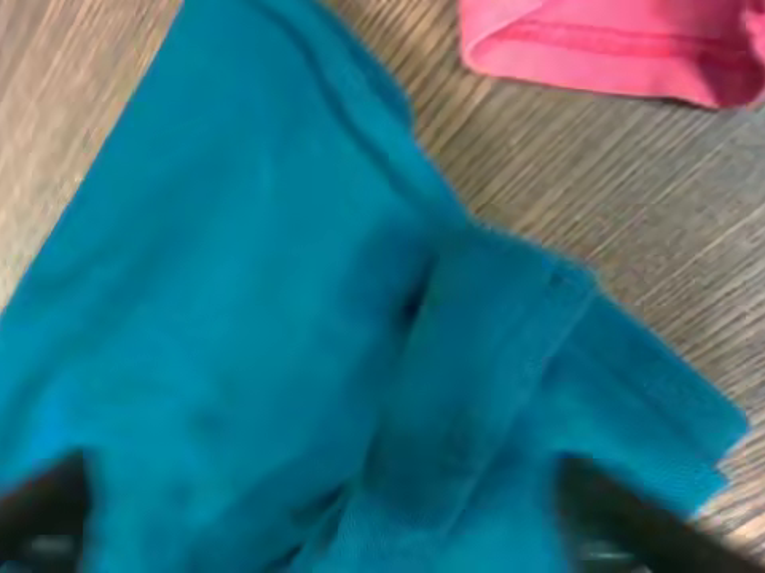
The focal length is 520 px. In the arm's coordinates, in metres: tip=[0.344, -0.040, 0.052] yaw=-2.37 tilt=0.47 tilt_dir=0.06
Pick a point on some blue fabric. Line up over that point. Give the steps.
Blue fabric: at (322, 363)
Going straight down, the gripper lands at: (400, 390)
Offset right in the image ≈ -0.026 m
Offset up in the image ≈ 0.003 m
Image right, in the arm's axes = (cos(yaw), sin(yaw)) = (cos(-2.37), sin(-2.37)) = (-0.717, -0.697)
Image up, in the arm's axes = (-sin(yaw), cos(yaw)) = (0.697, -0.717)
Move = offset right × image right + offset up × image up = -0.026 × (-0.717, -0.697) + 0.003 × (0.697, -0.717) = (0.021, 0.016) m
Goal = tip + move = (0.344, -0.040) + (0.021, 0.016) = (0.365, -0.024) m
Length of the move = √(0.021² + 0.016²) = 0.026 m
Lined up before the move (within 0.02 m)? 0.026 ≥ 0.02, so no
